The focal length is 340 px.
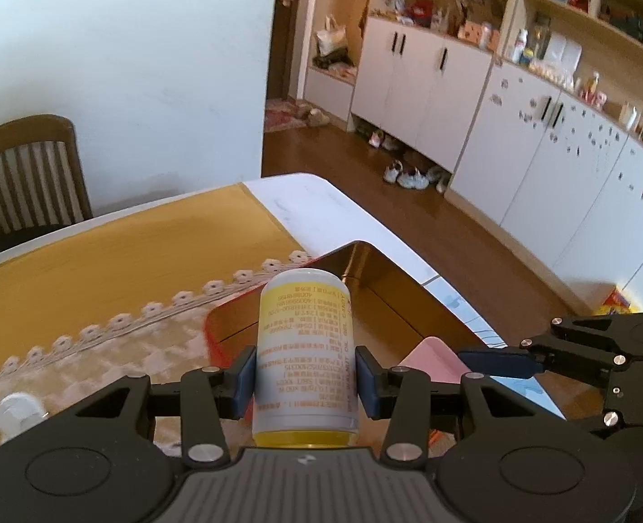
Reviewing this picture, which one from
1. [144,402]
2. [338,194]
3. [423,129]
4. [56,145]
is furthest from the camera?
[423,129]

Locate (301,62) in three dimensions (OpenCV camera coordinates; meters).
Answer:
(-0.154, -1.714, 2.550)

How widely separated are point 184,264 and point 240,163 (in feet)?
3.29

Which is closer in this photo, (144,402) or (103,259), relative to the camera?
(144,402)

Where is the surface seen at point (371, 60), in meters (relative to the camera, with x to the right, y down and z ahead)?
(0.360, -1.403, 2.057)

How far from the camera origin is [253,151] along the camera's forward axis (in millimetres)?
1270

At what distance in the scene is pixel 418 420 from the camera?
70mm

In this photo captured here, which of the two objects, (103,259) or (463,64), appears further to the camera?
(463,64)

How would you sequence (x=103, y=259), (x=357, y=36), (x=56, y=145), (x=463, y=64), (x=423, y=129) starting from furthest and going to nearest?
(x=357, y=36) > (x=423, y=129) > (x=463, y=64) > (x=56, y=145) > (x=103, y=259)

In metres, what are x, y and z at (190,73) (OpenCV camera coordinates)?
(-0.409, -0.607, 0.904)

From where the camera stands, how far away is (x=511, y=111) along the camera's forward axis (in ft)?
4.78

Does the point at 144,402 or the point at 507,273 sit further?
the point at 507,273

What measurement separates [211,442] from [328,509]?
0.03 meters

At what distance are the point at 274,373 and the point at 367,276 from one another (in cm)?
24.3

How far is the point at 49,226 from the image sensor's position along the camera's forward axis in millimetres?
799

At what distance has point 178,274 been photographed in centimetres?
34.6

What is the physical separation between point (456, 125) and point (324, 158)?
883 mm

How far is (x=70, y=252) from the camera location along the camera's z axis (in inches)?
13.26

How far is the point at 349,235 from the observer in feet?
1.47

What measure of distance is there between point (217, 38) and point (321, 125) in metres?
1.78

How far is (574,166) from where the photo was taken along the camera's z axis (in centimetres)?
128.5

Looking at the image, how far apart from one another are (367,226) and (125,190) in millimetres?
946

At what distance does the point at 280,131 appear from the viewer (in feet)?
7.89
